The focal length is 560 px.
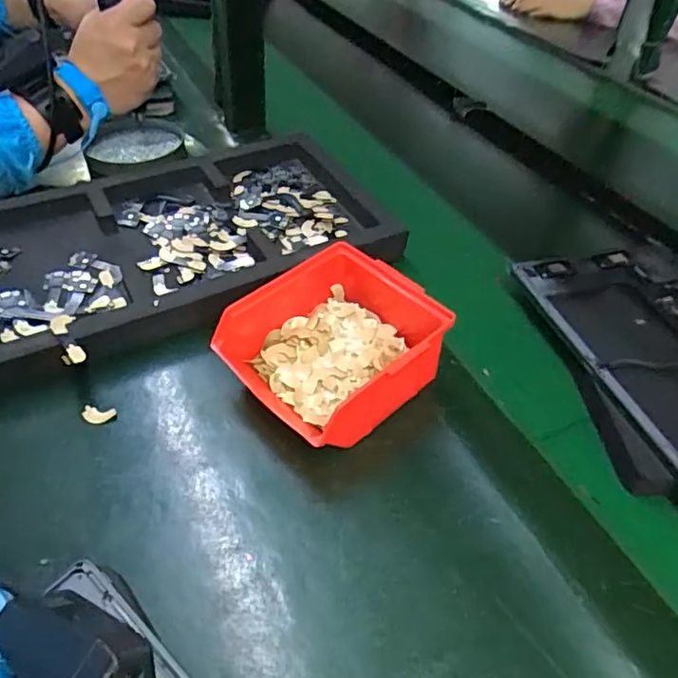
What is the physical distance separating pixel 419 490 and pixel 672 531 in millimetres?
164

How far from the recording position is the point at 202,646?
11.77 inches

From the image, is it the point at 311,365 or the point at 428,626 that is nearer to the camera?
the point at 428,626

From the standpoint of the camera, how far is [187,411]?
406mm

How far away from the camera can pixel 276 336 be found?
1.448 ft

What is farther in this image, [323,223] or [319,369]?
[323,223]

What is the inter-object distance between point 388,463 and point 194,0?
40.89 inches

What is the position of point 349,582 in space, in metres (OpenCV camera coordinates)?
(0.006, 0.143, 0.329)

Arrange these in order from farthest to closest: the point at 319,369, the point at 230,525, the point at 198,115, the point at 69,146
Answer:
1. the point at 198,115
2. the point at 69,146
3. the point at 319,369
4. the point at 230,525

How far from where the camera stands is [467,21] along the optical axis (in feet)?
4.13

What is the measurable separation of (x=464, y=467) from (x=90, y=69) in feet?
1.86

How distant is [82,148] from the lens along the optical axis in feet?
2.07

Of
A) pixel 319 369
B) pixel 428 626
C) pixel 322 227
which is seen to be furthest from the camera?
pixel 322 227

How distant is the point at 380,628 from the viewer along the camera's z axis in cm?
31.2

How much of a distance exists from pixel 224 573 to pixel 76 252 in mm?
335

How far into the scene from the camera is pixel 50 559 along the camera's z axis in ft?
1.09

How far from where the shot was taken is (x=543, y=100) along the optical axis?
3.452 ft

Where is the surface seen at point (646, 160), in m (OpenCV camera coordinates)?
(0.509, -0.297, 0.927)

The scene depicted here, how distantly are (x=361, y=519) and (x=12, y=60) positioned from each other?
54.6cm

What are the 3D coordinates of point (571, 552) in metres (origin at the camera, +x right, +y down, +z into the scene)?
(0.141, 0.130, 0.340)

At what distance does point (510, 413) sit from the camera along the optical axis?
0.42 m

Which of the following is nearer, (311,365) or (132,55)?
(311,365)

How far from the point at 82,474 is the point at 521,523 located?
290mm
